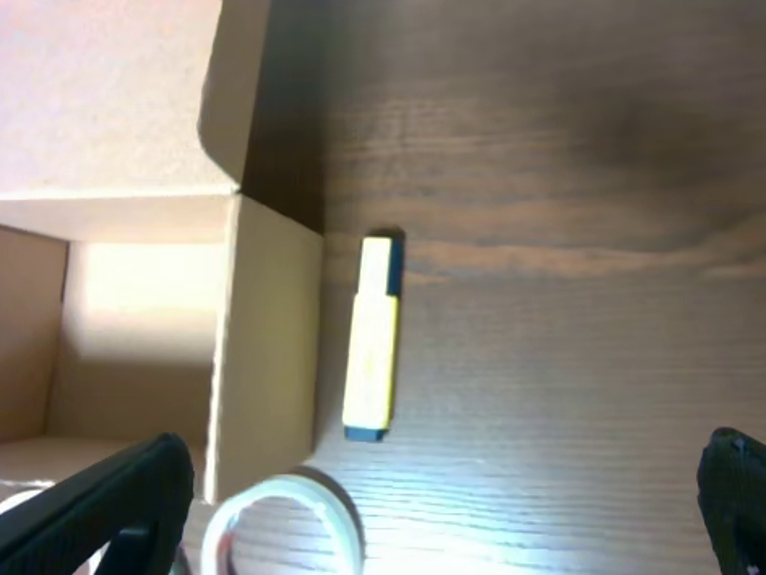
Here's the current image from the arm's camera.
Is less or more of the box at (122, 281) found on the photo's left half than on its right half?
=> more
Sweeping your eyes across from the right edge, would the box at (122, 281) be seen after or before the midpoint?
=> after
